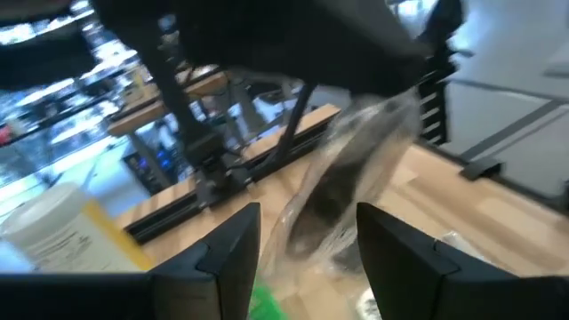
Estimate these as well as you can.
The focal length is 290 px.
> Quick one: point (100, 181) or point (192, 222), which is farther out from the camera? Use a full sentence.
Of point (192, 222) and point (100, 181), the more distant from the viewpoint is point (100, 181).
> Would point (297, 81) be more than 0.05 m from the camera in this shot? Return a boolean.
true
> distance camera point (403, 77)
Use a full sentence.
The depth of point (403, 77) is 0.076 m.
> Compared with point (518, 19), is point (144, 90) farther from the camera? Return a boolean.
false
